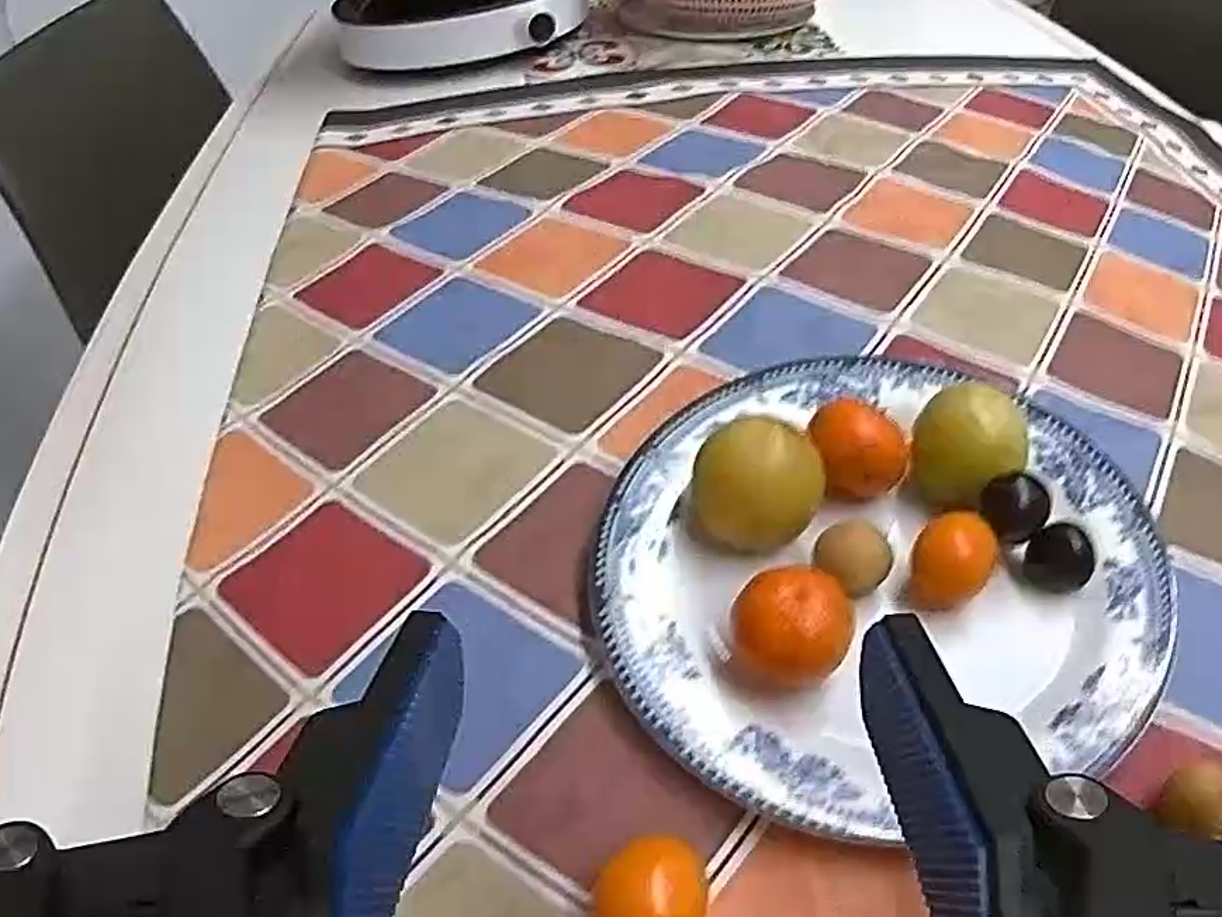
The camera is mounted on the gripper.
Operator: If the image centre were the origin and the x-axis pointed left, would the plate at pixel column 1080, row 664's x value be positive or negative?
Robot: negative
Operator: If the plate at pixel column 1080, row 664 were pushed a little toward the left edge of the frame, would it get farther from the centre?
Robot: no
